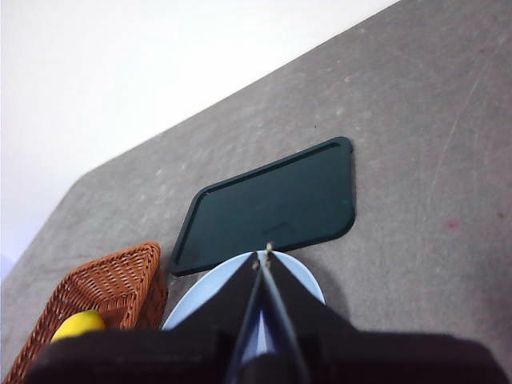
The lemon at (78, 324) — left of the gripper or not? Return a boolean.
true

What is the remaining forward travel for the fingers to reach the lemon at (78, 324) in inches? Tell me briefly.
9.8 inches.

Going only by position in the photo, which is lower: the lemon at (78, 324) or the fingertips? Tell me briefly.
The lemon at (78, 324) is lower in the photo.

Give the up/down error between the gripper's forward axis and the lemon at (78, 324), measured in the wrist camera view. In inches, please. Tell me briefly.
9.4 inches down in the wrist view.

